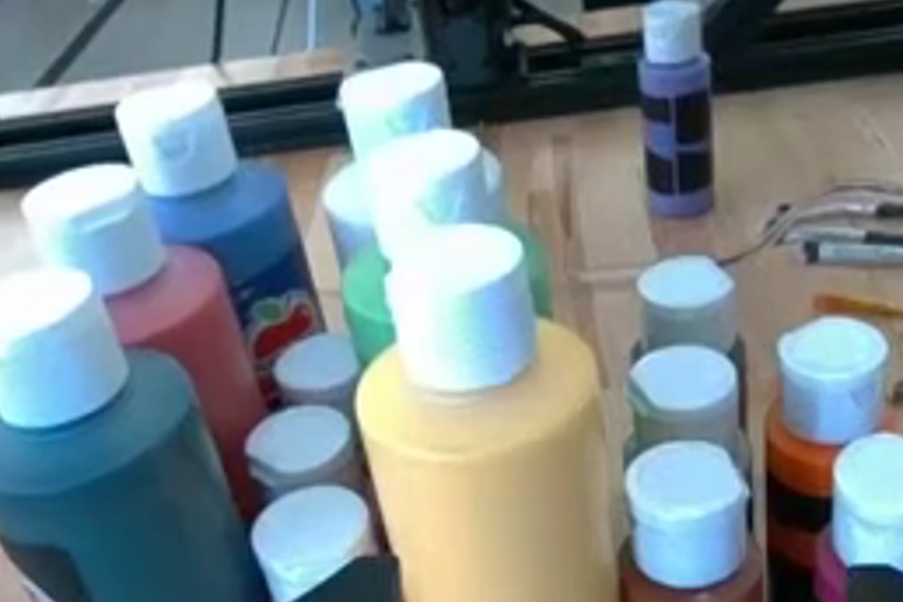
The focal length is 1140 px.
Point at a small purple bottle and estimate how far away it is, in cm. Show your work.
Pixel: (677, 68)
Opposite edges: (669, 0), (684, 213)
Apparent size = √((684 - 669)² + (213 - 0)²) = 214 px
Real size ≈ 10.0 cm
Depth = focal length × real size / apparent size = 1140 × 10.0 / 214 = 53.3 cm
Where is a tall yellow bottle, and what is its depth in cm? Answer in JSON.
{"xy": [477, 400], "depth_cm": 21.5}
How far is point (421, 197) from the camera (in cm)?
24.6
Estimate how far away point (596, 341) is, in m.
0.48
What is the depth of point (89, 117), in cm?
73.6
